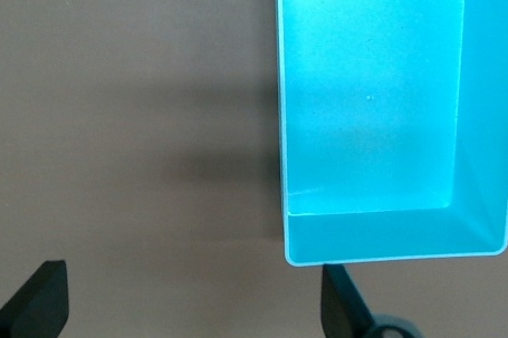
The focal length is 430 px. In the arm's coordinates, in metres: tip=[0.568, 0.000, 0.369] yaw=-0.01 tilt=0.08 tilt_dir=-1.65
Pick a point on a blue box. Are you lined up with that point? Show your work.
Blue box: at (404, 40)
Spot straight below the gripper: (216, 108)
Error right in the image ≈ 0.225 m
Error up in the image ≈ 0.079 m
Image right, in the arm's axes = (cos(yaw), sin(yaw)) = (cos(-0.01), sin(-0.01)) = (1.000, -0.010)
Image up, in the arm's axes = (-sin(yaw), cos(yaw)) = (0.010, 1.000)
Move = error right * image right + error up * image up = 0.225 * (1.000, -0.010) + 0.079 * (0.010, 1.000) = (0.226, 0.077) m
Target = tip + move = (0.568, 0.000) + (0.226, 0.077) = (0.794, 0.077) m
Distance to move = sqrt(0.226^2 + 0.077^2) = 0.239 m
Lined up (within 0.02 m)? 0.239 >= 0.02, so no
